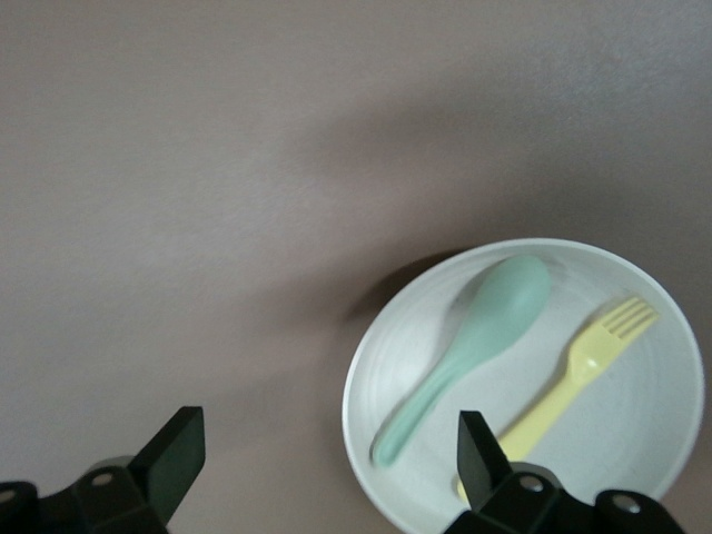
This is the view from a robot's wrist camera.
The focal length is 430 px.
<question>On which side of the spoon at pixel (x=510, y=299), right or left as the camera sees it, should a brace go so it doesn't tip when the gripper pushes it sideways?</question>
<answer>right</answer>
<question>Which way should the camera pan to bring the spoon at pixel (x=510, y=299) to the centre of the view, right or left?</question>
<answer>right</answer>
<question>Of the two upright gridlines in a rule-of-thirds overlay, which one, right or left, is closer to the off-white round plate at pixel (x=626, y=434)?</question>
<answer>right</answer>
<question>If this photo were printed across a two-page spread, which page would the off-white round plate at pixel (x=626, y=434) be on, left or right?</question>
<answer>right</answer>
